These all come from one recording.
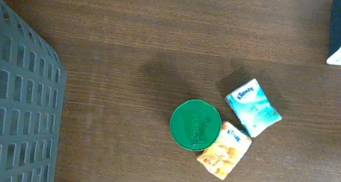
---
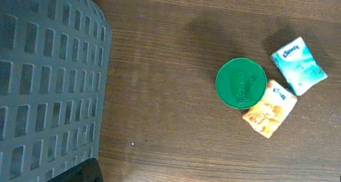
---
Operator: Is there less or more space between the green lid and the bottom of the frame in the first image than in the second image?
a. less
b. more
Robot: a. less
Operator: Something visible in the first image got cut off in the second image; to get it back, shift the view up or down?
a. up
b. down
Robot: a. up
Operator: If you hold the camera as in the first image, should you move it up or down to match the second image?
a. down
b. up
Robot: a. down
